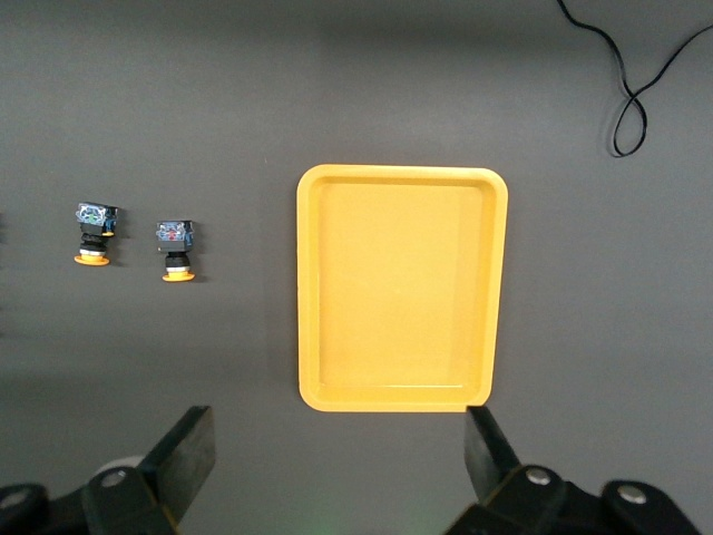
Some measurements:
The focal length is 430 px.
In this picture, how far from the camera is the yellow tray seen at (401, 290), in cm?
approx. 59.3 centimetres

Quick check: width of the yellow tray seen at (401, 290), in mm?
approx. 267 millimetres

